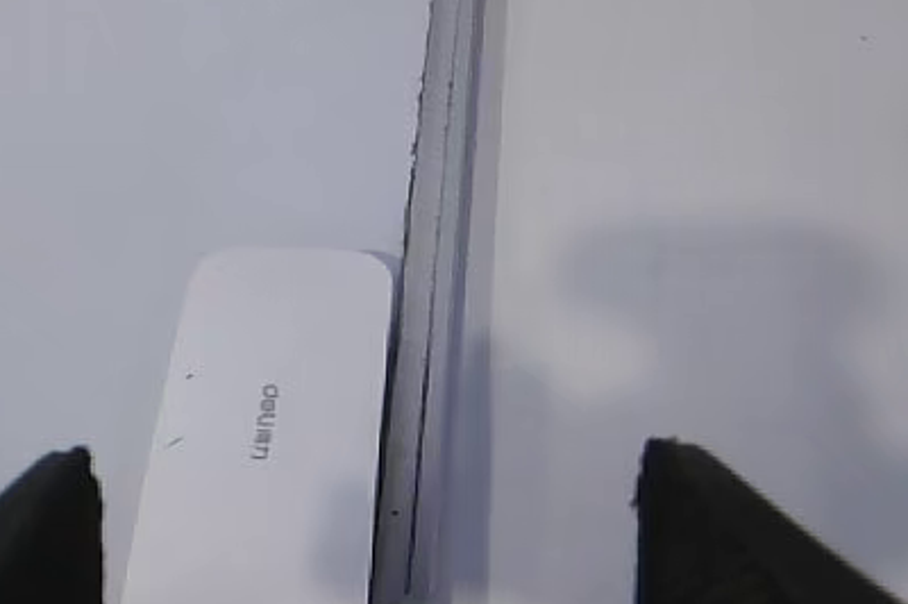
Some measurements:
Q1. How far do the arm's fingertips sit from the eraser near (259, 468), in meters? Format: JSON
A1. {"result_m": 0.174}

